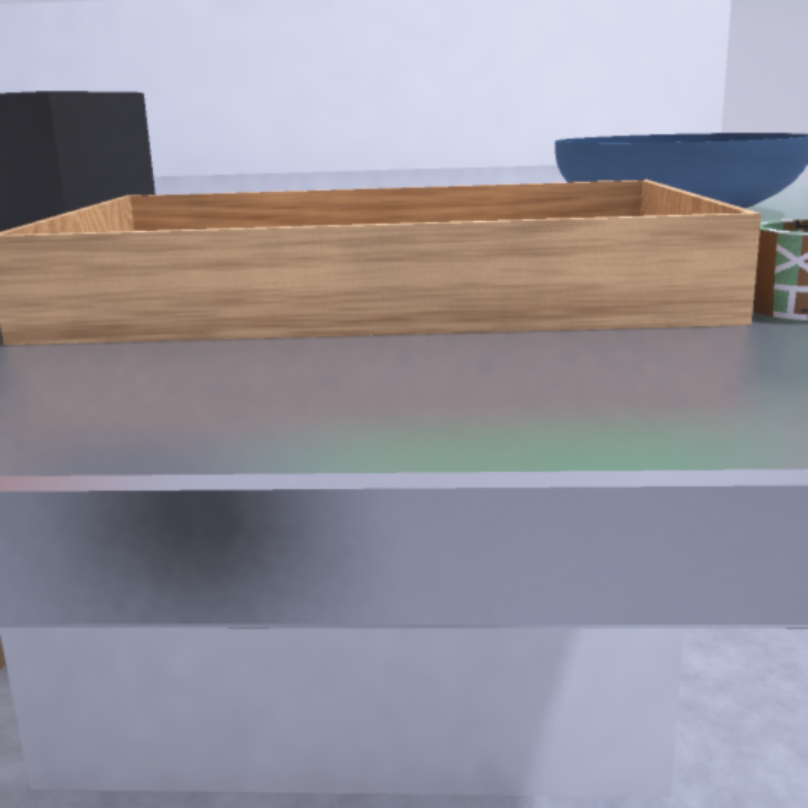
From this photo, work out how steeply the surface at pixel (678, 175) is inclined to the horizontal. 65°
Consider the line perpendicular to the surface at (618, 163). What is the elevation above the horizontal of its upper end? 12°
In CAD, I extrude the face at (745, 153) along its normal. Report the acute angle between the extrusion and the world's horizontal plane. 6°
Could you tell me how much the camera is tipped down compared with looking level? 18°
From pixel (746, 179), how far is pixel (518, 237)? 24.1cm
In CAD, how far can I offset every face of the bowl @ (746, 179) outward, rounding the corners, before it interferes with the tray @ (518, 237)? 8.3cm
